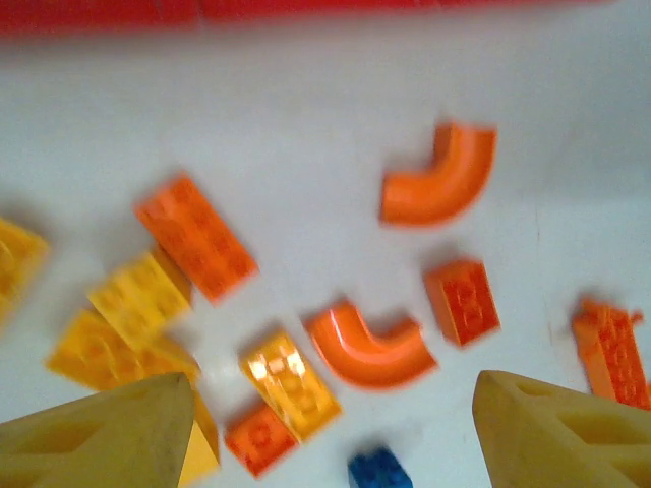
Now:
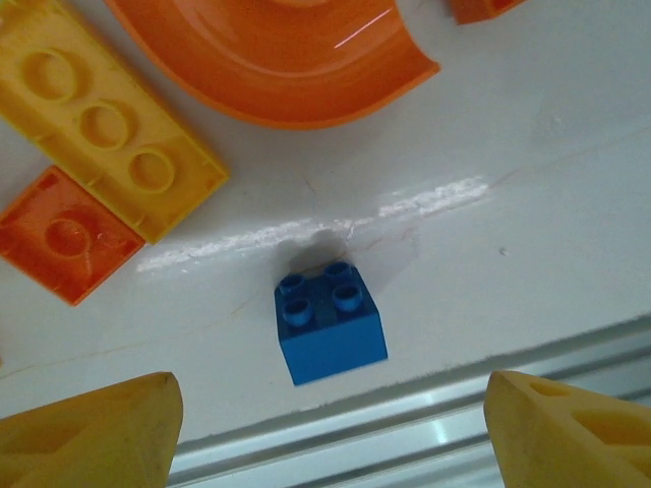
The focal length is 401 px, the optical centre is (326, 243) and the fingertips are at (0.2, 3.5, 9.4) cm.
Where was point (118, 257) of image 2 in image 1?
[282, 450]
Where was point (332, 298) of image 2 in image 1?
[387, 473]
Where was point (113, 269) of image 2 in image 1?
[279, 457]
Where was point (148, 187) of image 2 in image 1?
[304, 415]
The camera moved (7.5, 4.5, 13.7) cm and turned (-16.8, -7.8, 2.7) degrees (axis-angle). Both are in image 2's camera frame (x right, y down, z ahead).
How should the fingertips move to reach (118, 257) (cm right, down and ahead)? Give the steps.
Match in image 1: (282, 450)
Lens distortion: small
With the camera's turn undone = (282, 450) rotated by (16.8, 7.8, -2.7) degrees = (345, 317)
Disparity in x = 345 − 118 = 227 px
Pixels from centre = 345 − 326 = 19 px
Depth = (focal length × move right − pixels from centre × move ahead) ÷ disparity = (401 × 7.5 − 19 × 13.7) ÷ 227 = (3007.5 − 260.3) ÷ 227 = 2747.2 ÷ 227 = 12.1 cm
Right of the camera = (x − centre x) × depth ÷ focal length = (118 − 326) × 12.1 ÷ 401 = -6.3 cm
Down from the camera = (y − centre y) × depth ÷ focal length = (257 − 243) × 12.1 ÷ 401 = 0.4 cm
From the fingertips = (right, down, depth) − fingertips = (-6.3, 0.4, 12.1) − (0.2, 3.5, 9.4) = (-6.5, -3.1, 2.7) cm
Between the fingers? no
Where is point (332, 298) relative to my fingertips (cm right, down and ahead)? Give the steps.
Match in image 1: (387, 473)
Lens distortion: small
With the camera's turn undone = (387, 473) rotated by (16.8, 7.8, -2.7) degrees = (442, 336)
Disparity in x = 442 − 332 = 110 px
Pixels from centre = 442 − 326 = 116 px
Depth = (focal length × move right − pixels from centre × move ahead) ÷ disparity = (401 × 7.5 − 116 × 13.7) ÷ 110 = (3007.5 − 1589.2) ÷ 110 = 1418.3 ÷ 110 = 12.9 cm
Right of the camera = (x − centre x) × depth ÷ focal length = (332 − 326) × 12.9 ÷ 401 = 0.2 cm
Down from the camera = (y − centre y) × depth ÷ focal length = (298 − 243) × 12.9 ÷ 401 = 1.8 cm
From the fingertips = (right, down, depth) − fingertips = (0.2, 1.8, 12.9) − (0.2, 3.5, 9.4) = (0.0, -1.7, 3.5) cm
Between the fingers? no
